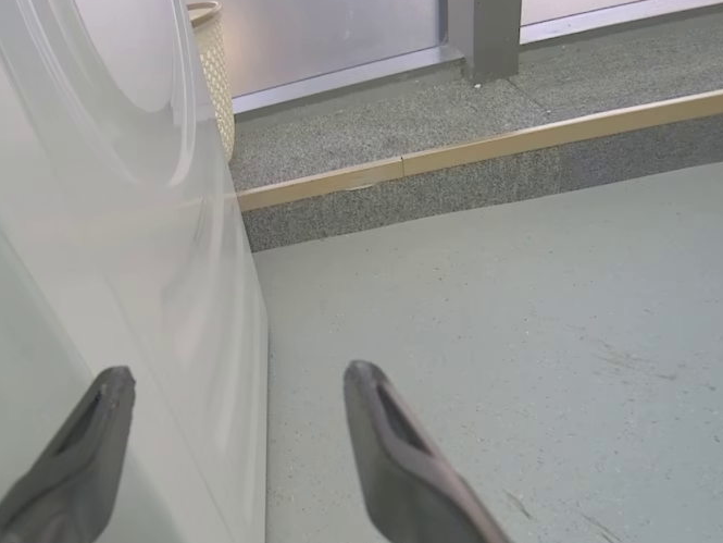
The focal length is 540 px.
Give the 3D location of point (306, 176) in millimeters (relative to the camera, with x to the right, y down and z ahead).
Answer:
(-95, -159, 922)

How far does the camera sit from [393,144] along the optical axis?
0.961 m

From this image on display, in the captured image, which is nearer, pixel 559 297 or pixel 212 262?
pixel 212 262

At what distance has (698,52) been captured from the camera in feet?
3.479

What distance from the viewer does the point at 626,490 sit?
1.817 ft

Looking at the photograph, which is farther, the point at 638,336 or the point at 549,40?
the point at 549,40

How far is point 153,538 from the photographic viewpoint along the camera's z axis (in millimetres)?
280

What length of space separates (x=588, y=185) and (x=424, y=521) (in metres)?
1.004

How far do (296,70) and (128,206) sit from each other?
2.986 ft

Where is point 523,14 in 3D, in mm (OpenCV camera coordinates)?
(300, -489, 1142)

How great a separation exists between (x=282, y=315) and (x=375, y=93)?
561 millimetres

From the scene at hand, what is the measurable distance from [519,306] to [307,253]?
348 mm

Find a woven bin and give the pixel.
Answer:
(212,56)

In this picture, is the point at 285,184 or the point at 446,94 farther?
the point at 446,94

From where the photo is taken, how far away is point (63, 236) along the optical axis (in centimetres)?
20.4

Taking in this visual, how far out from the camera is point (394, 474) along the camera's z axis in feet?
0.271

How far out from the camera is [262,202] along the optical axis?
0.908m

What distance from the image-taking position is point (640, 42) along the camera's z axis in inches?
44.26
